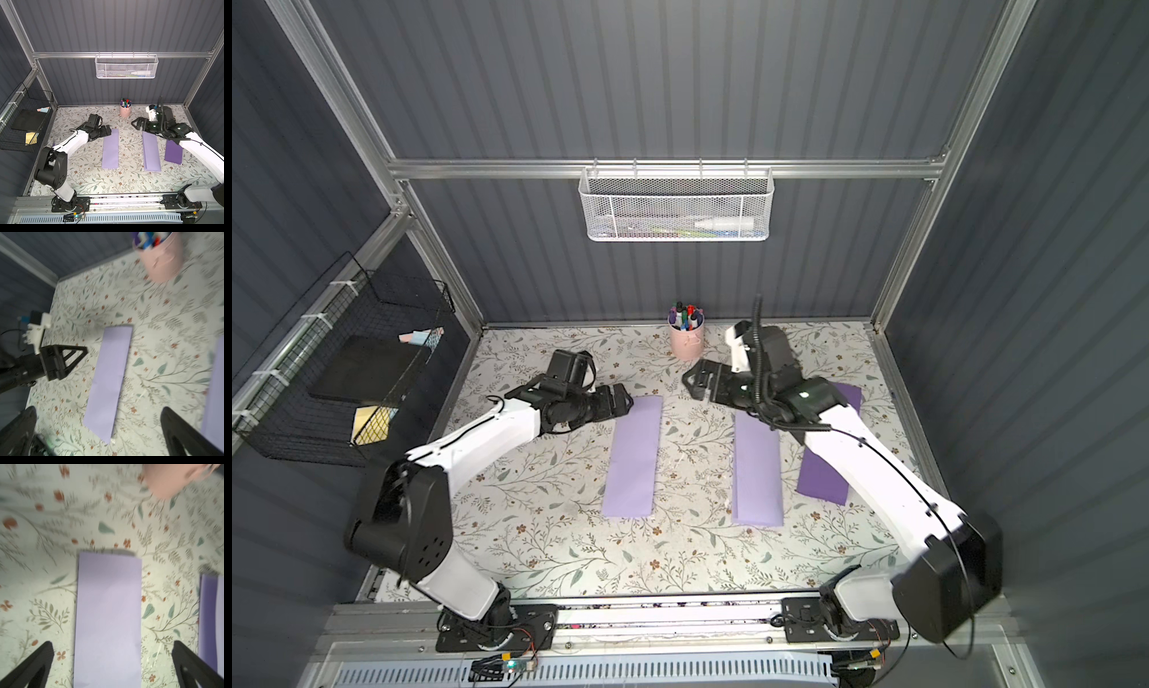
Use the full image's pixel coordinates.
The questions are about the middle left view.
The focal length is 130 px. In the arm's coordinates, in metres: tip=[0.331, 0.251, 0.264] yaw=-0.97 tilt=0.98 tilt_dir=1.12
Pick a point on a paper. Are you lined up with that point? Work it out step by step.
Paper: pixel (109, 379)
Where the gripper would land if it went straight down: (166, 398)
Offset right in the image ≈ -0.157 m
Offset up in the image ≈ 0.046 m
Image right, in the arm's axes = (cos(yaw), sin(yaw)) = (cos(-0.97), sin(-0.97)) = (0.565, -0.825)
Image up, in the arm's axes = (-sin(yaw), cos(yaw)) = (0.825, 0.565)
Move = offset right * image right + offset up * image up = -0.157 * (0.565, -0.825) + 0.046 * (0.825, 0.565) = (-0.051, 0.156) m
Goal = tip + move = (0.331, 0.251) + (-0.051, 0.156) = (0.280, 0.407) m
Length of the move = sqrt((-0.051)^2 + 0.156^2) = 0.164 m
Lined up (within 0.02 m)? 0.164 >= 0.02, so no
